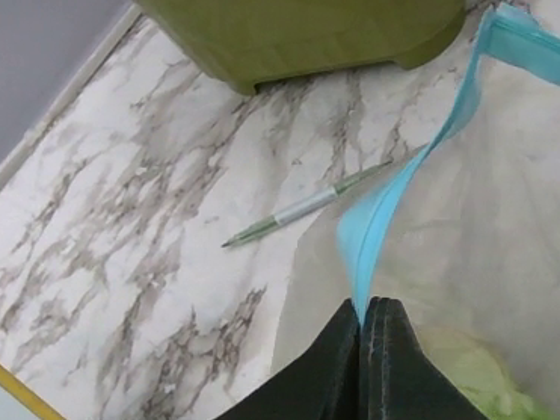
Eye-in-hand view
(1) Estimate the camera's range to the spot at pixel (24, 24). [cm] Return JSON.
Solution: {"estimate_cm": 68.3}
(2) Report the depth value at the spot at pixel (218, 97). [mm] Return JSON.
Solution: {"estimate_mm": 588}
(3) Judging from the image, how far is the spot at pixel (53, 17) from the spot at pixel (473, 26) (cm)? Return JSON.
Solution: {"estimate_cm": 42.6}
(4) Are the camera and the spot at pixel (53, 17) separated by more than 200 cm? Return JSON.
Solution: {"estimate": false}
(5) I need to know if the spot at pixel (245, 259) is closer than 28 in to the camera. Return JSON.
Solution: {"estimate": true}
